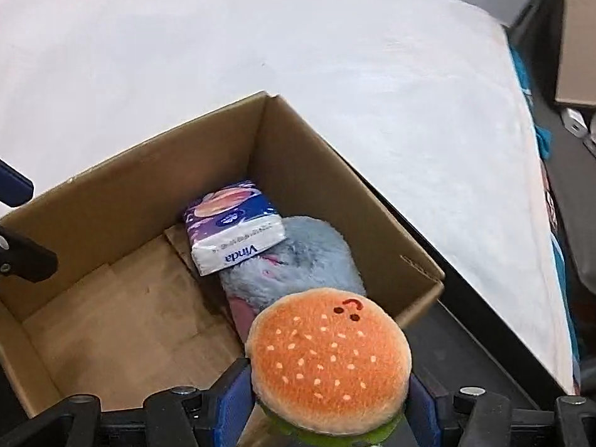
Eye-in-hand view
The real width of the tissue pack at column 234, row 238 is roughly 0.050 m.
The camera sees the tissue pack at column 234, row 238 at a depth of 0.247 m.
